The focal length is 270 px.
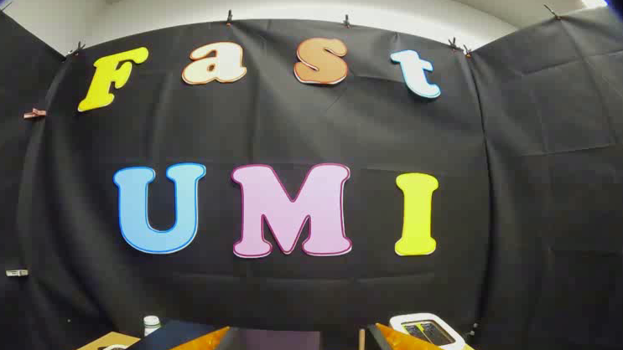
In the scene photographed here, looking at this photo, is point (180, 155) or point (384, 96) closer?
point (180, 155)

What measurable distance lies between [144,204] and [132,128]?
1.034 ft

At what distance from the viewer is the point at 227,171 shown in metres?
0.819

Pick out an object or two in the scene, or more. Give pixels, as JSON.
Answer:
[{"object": "little bottle", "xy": [151, 325]}]

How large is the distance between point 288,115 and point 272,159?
0.179 metres

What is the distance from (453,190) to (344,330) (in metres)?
0.685

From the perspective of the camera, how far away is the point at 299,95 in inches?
35.92

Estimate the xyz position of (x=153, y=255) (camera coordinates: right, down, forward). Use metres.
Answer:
(-0.496, 0.273, 0.723)

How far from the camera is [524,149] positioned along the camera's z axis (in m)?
0.833

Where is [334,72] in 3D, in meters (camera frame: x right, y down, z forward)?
(0.086, -0.440, 0.954)

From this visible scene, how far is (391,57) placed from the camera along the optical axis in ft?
3.311

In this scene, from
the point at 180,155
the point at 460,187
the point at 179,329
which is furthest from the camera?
the point at 460,187

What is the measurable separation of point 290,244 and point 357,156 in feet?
1.269

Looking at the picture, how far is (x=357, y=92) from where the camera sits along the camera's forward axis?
94.8 cm

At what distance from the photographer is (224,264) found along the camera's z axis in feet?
2.471

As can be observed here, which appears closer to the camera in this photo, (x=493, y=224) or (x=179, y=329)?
(x=179, y=329)

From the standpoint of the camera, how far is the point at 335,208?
840mm

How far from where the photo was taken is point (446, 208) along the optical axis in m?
0.900
